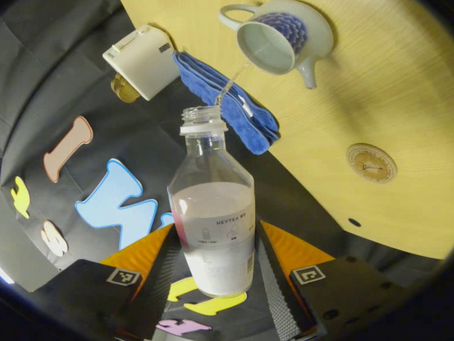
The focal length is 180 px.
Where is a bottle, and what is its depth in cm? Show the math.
Position in the image: (210, 186)
Edge pixels: (170, 203), (254, 199)
Size in pixels = √((254 - 170)² + (203 - 199)²) = 84 px
Actual size ≈ 5.2 cm
Distance from the camera = focal length × actual size / size in pixels = 180 × 5.2 / 84 = 11.1 cm
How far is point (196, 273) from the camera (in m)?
0.110
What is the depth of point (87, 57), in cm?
45.2
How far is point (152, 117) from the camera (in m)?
0.532
